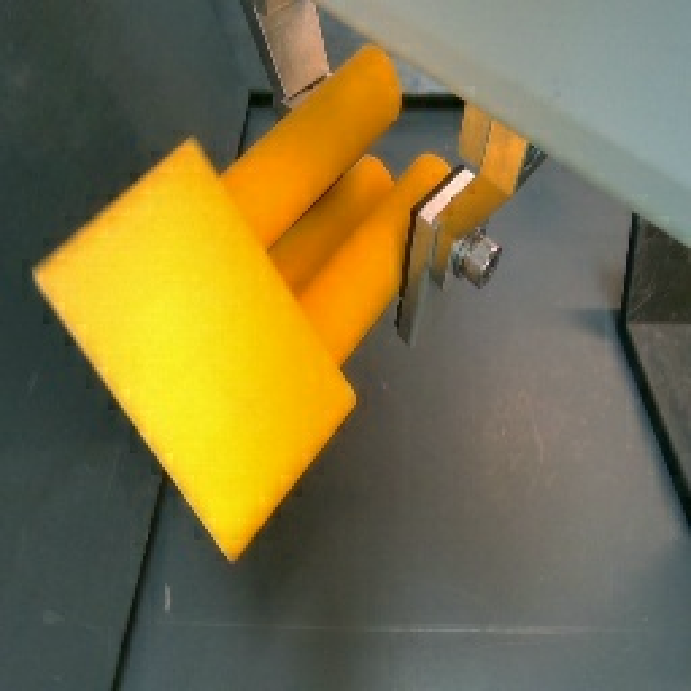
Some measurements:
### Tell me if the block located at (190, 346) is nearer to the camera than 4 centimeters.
Nope.

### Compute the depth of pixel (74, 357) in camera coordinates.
It's about 15 centimeters away.

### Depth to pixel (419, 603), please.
That's 15 centimeters.

